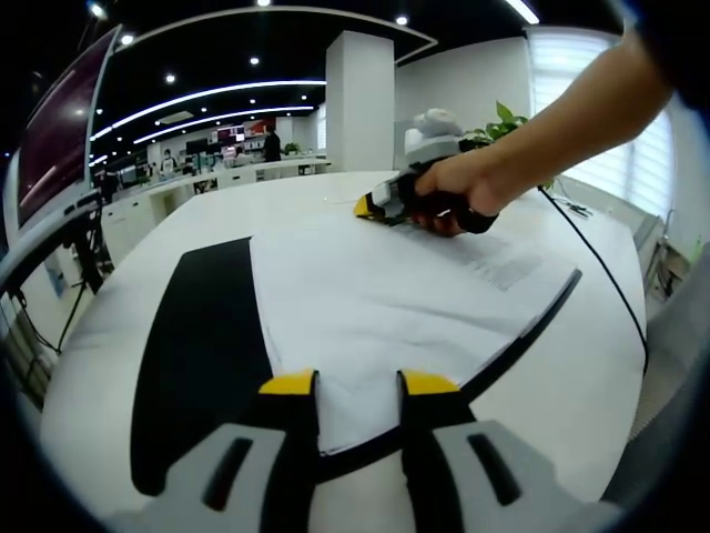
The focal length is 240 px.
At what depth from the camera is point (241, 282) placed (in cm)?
21.0

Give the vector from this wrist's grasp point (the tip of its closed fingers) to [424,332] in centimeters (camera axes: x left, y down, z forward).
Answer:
(-4.0, -1.5, 2.9)

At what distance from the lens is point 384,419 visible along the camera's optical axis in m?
0.095

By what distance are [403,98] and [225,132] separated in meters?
3.560

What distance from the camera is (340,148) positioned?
2.614m

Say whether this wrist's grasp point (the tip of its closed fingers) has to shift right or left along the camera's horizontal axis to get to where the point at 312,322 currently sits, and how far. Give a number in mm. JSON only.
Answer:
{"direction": "left", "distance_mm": 35}

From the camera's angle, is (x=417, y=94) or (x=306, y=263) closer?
(x=306, y=263)

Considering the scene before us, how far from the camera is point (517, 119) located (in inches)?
25.16

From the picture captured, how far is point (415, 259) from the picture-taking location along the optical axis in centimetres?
23.3

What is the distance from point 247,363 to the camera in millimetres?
127

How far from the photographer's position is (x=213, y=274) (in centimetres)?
22.2

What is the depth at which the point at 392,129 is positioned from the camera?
269.4 cm

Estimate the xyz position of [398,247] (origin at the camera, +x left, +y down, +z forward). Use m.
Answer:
(-0.046, -0.021, 0.259)

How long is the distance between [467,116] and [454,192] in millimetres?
3029

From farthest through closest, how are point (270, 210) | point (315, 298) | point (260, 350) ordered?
point (270, 210) → point (315, 298) → point (260, 350)

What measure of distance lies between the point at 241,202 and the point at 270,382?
57.3 centimetres

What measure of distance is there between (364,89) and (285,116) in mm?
4596

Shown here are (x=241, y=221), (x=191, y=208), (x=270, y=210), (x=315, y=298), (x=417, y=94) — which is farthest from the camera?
(x=417, y=94)

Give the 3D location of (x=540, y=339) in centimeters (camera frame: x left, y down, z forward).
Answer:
(-14.4, 5.8, 13.5)

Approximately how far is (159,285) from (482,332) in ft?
1.065

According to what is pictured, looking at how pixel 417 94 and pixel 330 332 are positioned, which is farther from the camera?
pixel 417 94

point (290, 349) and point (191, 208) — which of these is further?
point (191, 208)

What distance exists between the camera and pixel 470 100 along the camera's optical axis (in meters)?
2.143

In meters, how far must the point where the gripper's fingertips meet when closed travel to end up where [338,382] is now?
0.015

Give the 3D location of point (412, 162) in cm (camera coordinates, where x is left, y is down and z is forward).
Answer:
(-6.7, -12.6, 26.1)

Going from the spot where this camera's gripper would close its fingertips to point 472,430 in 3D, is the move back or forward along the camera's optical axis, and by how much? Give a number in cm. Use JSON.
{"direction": "back", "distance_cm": 5.7}

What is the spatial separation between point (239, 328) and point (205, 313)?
0.043m
